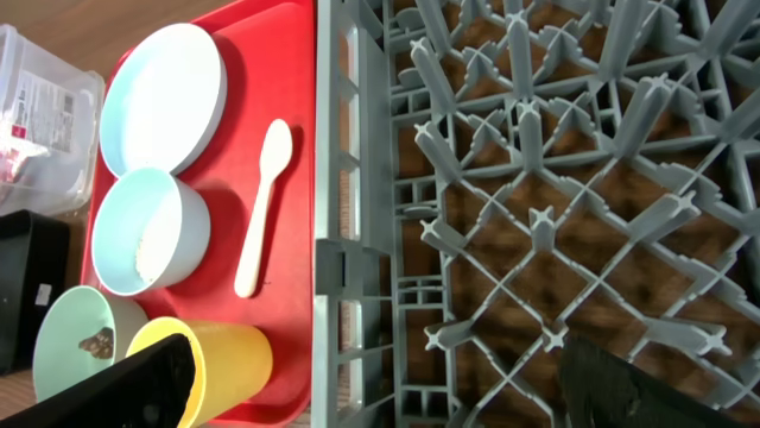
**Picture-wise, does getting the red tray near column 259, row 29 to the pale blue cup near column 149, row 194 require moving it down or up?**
Down.

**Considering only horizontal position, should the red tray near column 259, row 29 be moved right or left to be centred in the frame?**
Right.

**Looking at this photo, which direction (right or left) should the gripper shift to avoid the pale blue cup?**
Right.

